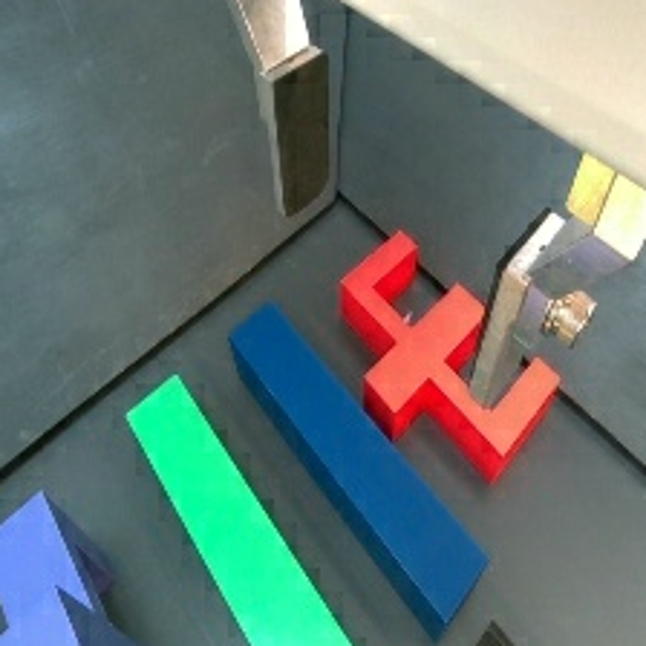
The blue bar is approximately 48 mm in width.
